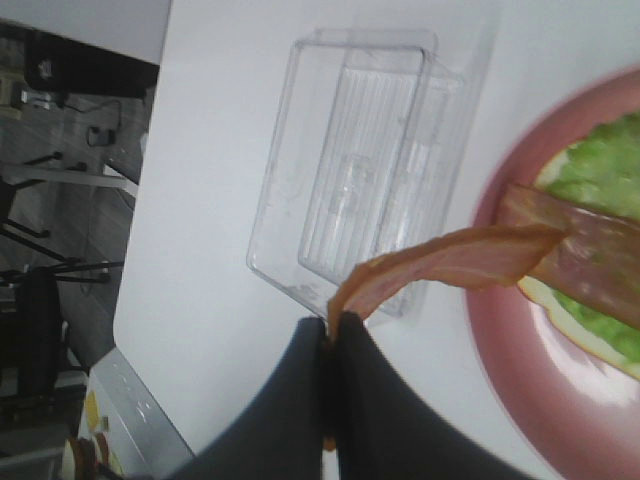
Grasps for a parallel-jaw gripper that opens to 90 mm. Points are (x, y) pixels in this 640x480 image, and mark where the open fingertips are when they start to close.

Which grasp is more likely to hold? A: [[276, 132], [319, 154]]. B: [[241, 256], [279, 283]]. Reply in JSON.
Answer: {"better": "A", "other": "finger_hits_object"}

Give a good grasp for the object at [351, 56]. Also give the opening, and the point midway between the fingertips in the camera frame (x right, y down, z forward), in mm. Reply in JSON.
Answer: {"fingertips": [[340, 85], [350, 25]], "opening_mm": 47, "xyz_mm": [20, -133, 400]}

